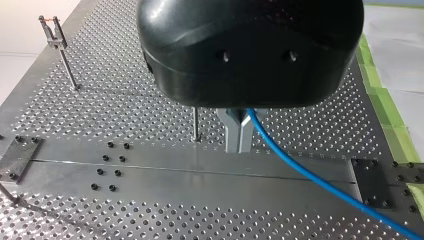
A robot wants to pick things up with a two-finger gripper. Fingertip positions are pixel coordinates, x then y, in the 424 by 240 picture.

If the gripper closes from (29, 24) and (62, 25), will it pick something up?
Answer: No

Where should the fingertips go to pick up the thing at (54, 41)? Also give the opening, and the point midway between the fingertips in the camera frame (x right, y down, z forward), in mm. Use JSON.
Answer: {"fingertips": [[36, 29], [71, 31]], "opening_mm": 65, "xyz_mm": [-301, -180, 571]}

